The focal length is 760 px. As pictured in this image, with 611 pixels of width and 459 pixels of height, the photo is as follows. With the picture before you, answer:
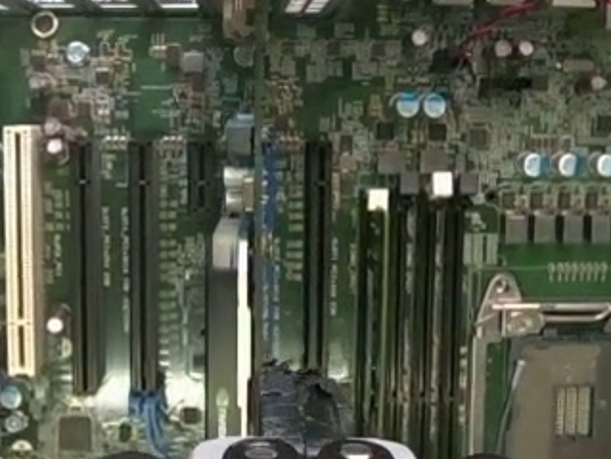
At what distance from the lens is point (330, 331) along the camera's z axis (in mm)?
276

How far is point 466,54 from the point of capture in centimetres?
24.7

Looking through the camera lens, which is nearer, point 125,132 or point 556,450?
point 125,132

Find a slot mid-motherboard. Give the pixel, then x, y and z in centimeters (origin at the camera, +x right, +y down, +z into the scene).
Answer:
(567,119), at (9.4, -4.0, 27.3)

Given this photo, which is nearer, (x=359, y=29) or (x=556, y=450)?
(x=359, y=29)

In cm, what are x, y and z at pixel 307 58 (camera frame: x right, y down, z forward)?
(0.1, -6.0, 26.2)

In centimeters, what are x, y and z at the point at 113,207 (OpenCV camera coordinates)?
(-6.8, -0.8, 26.4)

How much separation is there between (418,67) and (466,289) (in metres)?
0.082

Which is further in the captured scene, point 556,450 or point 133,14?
point 556,450

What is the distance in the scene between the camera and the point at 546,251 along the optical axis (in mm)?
280

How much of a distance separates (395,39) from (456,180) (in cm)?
5.4

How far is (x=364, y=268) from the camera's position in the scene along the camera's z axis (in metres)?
0.273

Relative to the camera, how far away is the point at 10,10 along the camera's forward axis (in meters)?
0.240

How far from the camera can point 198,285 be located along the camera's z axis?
27.0 cm

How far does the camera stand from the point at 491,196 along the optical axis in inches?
10.79

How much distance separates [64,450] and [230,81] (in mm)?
147

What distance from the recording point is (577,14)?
265 mm

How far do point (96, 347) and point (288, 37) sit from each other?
12.9 cm
